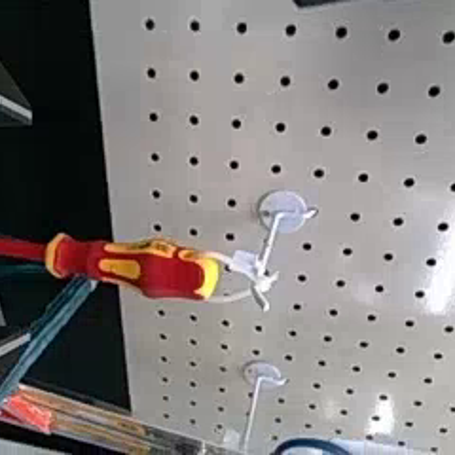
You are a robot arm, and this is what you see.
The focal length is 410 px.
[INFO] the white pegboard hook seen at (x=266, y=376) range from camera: 14.8 inches.
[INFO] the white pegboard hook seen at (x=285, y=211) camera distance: 11.5 inches.
